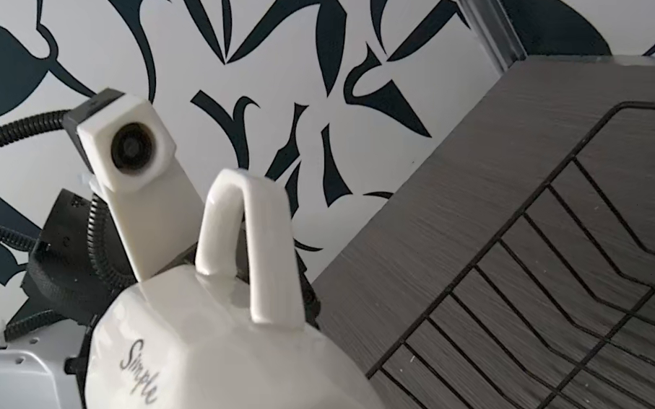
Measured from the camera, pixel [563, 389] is 41 cm away.
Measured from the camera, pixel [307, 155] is 76 cm away.
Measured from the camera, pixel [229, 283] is 16 cm away.
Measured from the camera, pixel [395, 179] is 83 cm away.
